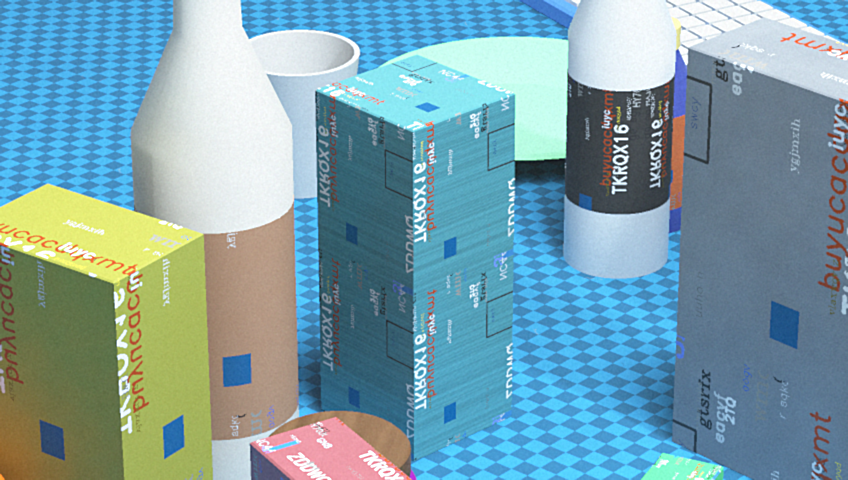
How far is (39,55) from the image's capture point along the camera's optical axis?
1935mm

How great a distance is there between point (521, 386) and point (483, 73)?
1.365 feet

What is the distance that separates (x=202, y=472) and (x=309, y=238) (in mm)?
364

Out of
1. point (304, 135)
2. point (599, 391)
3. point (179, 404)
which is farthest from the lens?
point (304, 135)

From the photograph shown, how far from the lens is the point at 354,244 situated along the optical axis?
142.2cm

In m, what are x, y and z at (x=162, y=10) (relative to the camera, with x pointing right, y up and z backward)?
(-0.183, 0.161, -2.011)

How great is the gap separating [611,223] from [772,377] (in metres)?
0.243

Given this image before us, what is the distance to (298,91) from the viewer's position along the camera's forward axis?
1.685 meters

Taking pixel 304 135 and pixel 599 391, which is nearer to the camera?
pixel 599 391

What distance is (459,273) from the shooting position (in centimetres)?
141.7

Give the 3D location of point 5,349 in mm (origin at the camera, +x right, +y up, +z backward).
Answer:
(-189, -50, -1298)

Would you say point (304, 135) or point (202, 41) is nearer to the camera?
point (202, 41)

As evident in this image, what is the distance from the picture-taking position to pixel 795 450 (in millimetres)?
1394

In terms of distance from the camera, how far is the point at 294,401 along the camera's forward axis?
4.596 ft

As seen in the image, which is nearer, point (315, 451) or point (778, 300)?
point (315, 451)

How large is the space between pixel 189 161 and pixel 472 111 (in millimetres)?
150

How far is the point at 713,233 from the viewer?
1.389 metres

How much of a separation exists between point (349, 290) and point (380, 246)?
0.132 ft

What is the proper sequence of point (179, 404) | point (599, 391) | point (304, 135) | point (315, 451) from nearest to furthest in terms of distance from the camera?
point (315, 451), point (179, 404), point (599, 391), point (304, 135)

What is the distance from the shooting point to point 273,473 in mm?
1062

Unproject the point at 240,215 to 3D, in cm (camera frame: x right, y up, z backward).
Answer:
(-8.5, 1.1, -133.1)

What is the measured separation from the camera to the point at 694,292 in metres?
1.411

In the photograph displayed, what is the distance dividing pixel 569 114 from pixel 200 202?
0.341 m
